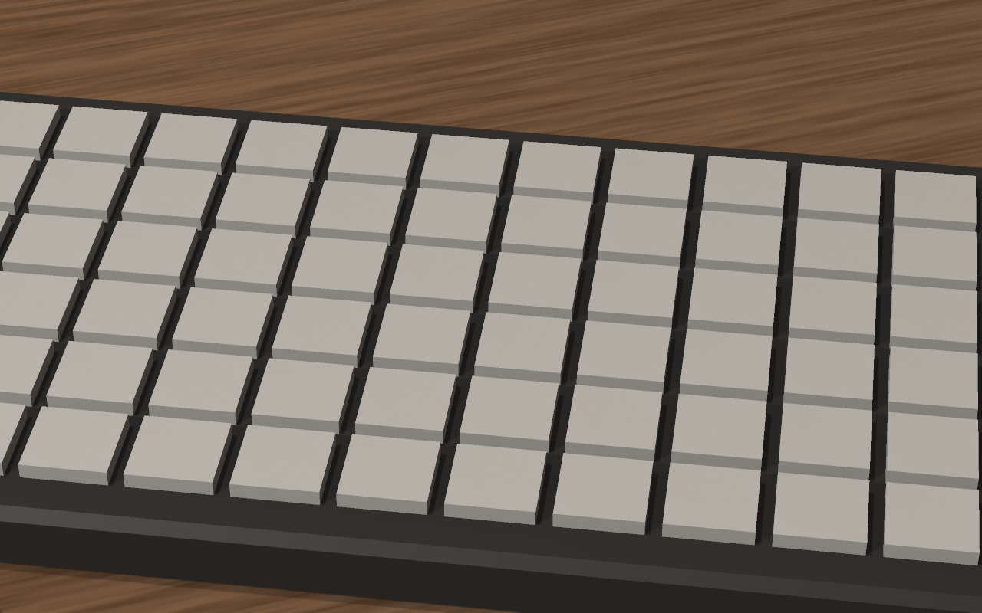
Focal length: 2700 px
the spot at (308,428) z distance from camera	0.488 meters
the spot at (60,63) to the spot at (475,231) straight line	0.128 meters
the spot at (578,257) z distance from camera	0.528 meters
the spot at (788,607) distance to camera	0.460 meters
